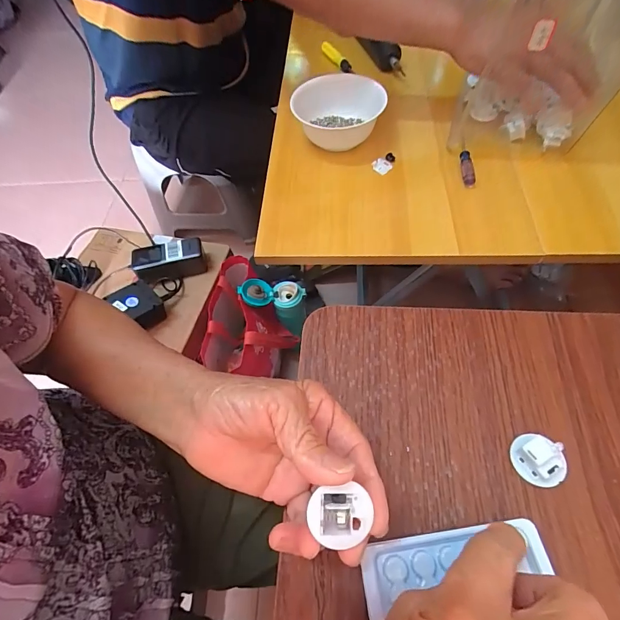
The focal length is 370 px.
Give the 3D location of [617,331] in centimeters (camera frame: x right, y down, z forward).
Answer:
(24.2, 1.7, 29.4)

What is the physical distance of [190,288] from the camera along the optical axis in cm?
74.8

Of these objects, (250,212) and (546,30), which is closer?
(546,30)

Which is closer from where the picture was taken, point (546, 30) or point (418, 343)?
point (418, 343)

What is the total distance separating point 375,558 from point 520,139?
19.19 inches

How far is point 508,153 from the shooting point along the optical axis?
464mm

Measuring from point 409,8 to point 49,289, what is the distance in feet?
2.007

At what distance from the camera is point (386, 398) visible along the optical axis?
0.281 metres

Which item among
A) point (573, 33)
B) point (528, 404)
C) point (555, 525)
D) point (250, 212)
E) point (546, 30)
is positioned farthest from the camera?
point (250, 212)

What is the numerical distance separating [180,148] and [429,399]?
0.738 metres

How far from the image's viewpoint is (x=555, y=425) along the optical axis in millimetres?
260

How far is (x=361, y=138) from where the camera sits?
473 mm

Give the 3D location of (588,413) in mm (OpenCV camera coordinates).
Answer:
(196, 73, 262)

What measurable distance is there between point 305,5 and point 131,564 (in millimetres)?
628

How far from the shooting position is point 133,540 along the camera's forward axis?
285 millimetres

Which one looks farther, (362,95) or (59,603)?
(362,95)

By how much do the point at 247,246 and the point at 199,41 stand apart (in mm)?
506

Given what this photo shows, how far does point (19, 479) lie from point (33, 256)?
0.165 meters

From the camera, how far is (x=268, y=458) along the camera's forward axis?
0.745 ft

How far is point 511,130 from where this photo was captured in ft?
1.513

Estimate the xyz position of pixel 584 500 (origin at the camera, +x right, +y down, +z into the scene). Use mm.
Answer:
(173, 120, 235)

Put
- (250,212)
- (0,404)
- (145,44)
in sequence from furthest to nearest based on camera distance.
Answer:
(250,212) > (145,44) > (0,404)

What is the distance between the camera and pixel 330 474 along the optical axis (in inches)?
7.21
